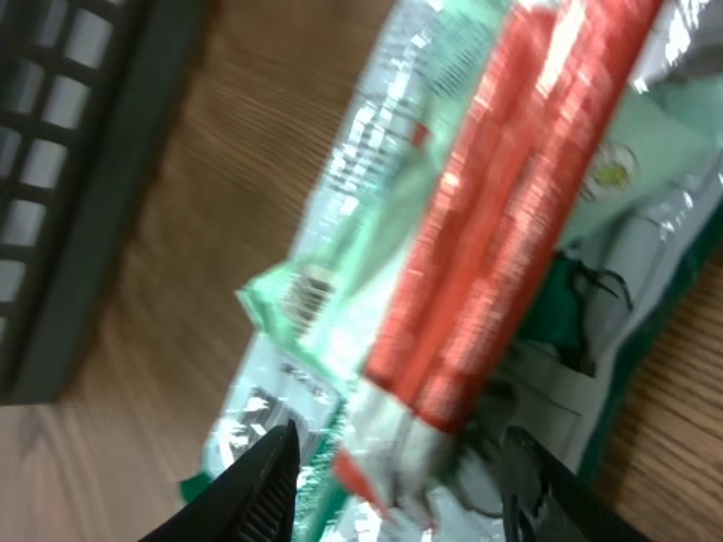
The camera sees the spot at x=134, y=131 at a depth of 315 millimetres.
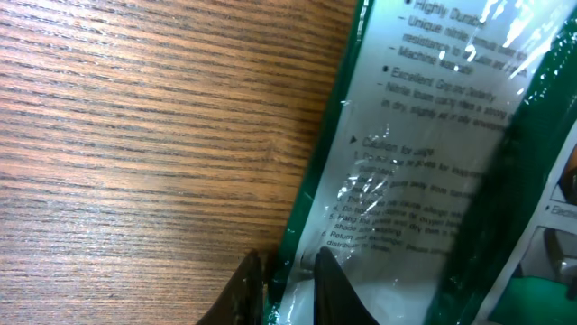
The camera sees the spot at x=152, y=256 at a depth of 91 millimetres.
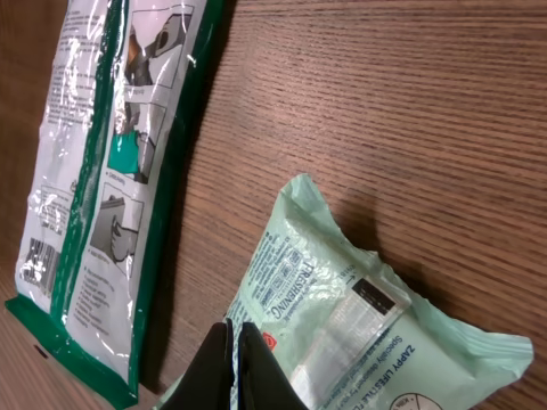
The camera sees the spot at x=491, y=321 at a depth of 117 millimetres.
